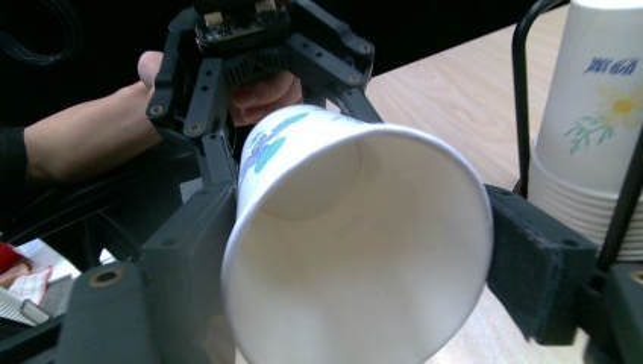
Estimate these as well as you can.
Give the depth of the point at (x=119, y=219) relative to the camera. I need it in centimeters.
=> It's 40.6 centimeters away.
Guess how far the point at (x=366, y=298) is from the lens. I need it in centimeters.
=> The depth is 9.7 centimeters.
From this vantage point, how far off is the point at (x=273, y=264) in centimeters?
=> I'd say 10.6 centimeters.
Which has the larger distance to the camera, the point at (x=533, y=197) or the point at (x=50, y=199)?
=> The point at (x=50, y=199) is deeper.
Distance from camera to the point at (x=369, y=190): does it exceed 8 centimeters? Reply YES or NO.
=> YES.
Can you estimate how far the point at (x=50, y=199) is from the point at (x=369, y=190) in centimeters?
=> It comes to 39.3 centimeters.
